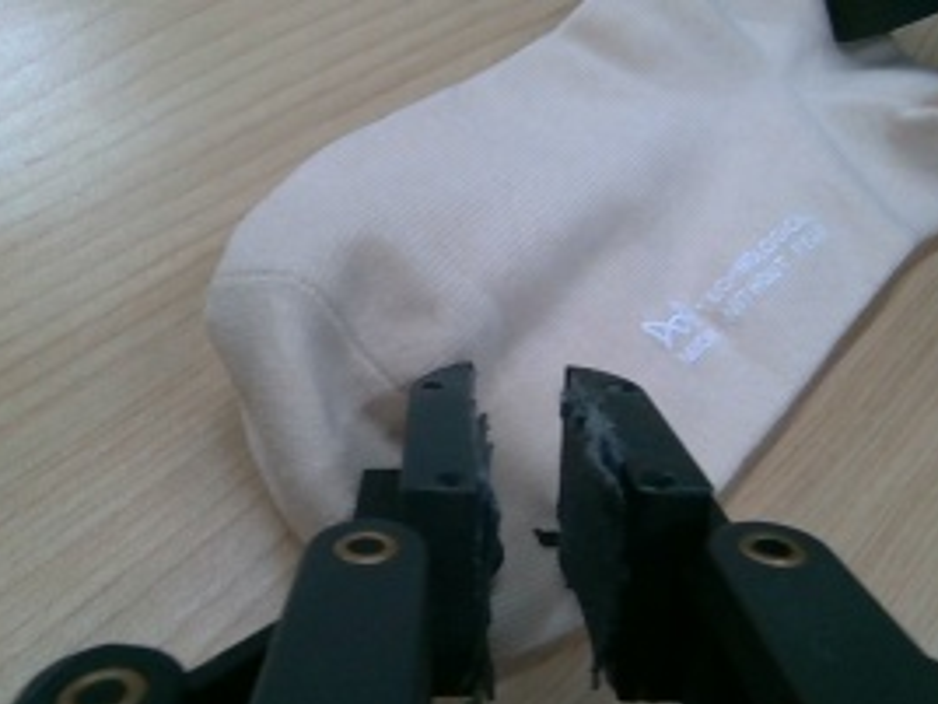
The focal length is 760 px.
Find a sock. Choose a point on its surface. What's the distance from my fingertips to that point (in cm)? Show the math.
Where the fingertips would meet: pixel (509, 471), depth ≈ 11.4 cm
Sock: pixel (642, 208), depth ≈ 13.8 cm
Ahead = object depth - fingertip depth = 13.8 - 11.4 = 2.4 cm
Right of the fingertips ≈ 2.6 cm
Down from the fingertips ≈ -4.6 cm
Total distance = √(ahead² + right² + down²) = √(2.4² + 2.6² + (-4.6)²) = 5.8 cm
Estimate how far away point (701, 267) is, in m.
0.138
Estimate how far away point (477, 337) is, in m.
0.101
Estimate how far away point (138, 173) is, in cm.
13.8
